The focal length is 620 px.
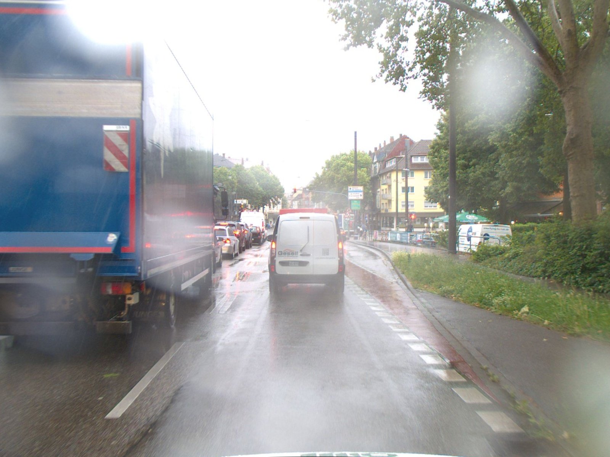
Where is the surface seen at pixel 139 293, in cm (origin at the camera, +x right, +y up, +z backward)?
(-188, -71, -704)

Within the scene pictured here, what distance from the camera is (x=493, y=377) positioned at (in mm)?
5978

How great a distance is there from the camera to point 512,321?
9516 mm

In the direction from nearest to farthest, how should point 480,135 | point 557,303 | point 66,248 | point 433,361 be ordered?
1. point 66,248
2. point 433,361
3. point 557,303
4. point 480,135

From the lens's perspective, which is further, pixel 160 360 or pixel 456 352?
pixel 456 352

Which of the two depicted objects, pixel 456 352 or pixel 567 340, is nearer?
pixel 456 352

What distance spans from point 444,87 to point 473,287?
42.0ft

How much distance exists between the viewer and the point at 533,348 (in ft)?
25.0

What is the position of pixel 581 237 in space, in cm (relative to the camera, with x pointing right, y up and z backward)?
(657, -21, -1446)

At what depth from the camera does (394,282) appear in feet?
55.6

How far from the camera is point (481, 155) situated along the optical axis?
4776 cm

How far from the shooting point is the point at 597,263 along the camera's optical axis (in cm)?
1399

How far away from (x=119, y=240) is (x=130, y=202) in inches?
16.3

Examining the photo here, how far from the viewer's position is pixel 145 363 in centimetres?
651

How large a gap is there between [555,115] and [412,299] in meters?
10.1

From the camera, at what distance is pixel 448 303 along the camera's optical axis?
12113 millimetres

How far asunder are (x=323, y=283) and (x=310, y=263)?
0.53 metres

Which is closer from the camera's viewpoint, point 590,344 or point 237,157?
point 237,157

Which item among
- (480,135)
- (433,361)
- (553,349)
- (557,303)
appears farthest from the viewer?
(480,135)

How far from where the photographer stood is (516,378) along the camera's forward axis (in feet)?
20.9

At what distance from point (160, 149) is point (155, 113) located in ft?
1.26

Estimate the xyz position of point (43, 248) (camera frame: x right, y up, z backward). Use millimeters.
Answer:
(-2726, -193, -6472)

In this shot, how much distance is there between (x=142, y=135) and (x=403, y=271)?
13.7 meters
